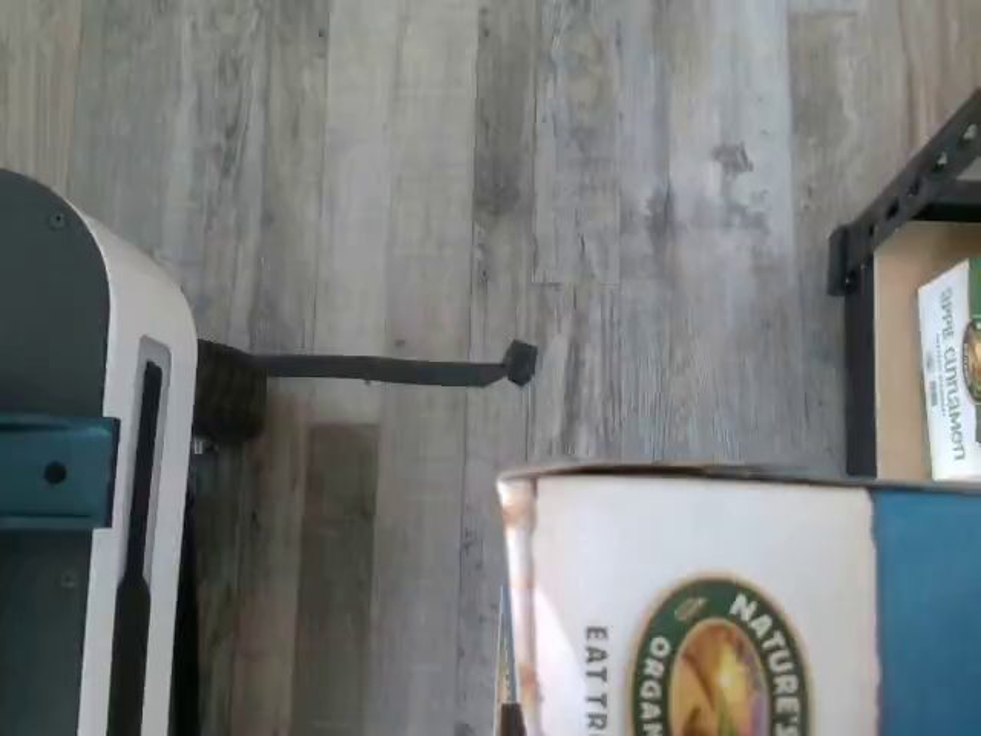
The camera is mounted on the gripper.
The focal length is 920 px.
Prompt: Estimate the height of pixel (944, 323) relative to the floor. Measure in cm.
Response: 12.4 centimetres

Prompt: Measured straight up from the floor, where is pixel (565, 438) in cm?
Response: 0.0 centimetres

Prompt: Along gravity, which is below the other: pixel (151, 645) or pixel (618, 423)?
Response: pixel (618, 423)

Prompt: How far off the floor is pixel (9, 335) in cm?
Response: 32.0 centimetres

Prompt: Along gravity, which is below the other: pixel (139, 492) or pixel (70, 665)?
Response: pixel (139, 492)

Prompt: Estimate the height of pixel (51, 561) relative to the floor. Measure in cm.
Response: 31.8 centimetres

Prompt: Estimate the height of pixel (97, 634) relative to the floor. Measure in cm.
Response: 30.8 centimetres

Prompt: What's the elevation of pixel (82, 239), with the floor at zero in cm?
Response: 32.0 centimetres

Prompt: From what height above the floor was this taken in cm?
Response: 68.9 centimetres

